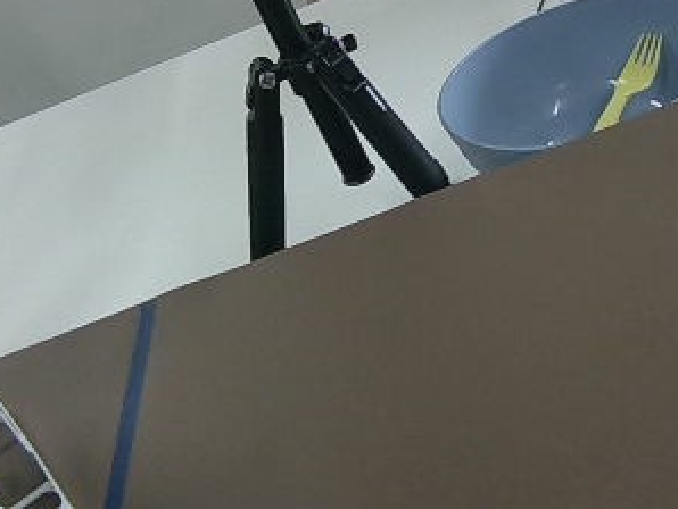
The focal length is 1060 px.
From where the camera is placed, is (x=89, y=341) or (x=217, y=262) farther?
(x=217, y=262)

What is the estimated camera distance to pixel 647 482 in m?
0.391

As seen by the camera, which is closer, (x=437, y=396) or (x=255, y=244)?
(x=437, y=396)

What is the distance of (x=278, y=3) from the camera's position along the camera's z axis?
607 mm

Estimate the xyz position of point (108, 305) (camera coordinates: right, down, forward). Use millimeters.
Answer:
(-182, 39, 859)

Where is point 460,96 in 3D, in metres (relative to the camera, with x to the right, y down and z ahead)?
(0.082, -0.107, 0.705)

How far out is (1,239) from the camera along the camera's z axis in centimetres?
104.1

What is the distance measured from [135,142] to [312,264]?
1.822 ft

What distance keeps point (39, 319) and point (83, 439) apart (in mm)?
355

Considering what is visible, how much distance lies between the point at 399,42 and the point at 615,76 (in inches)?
13.79

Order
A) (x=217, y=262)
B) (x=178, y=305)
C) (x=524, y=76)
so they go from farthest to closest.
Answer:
1. (x=217, y=262)
2. (x=524, y=76)
3. (x=178, y=305)

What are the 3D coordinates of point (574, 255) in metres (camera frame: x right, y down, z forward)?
(0.114, 0.001, 0.508)

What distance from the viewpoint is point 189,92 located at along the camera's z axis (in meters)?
1.150

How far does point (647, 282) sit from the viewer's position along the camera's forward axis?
0.473m

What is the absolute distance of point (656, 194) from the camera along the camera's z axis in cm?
52.0

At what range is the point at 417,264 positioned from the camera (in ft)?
1.819

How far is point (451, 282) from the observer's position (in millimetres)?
531

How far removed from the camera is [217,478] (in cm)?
48.9

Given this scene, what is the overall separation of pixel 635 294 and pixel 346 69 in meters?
0.234

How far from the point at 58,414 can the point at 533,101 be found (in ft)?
1.237

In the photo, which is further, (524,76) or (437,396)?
(524,76)

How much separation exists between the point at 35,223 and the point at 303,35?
0.506 metres

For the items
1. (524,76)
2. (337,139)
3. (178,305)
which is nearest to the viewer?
(178,305)
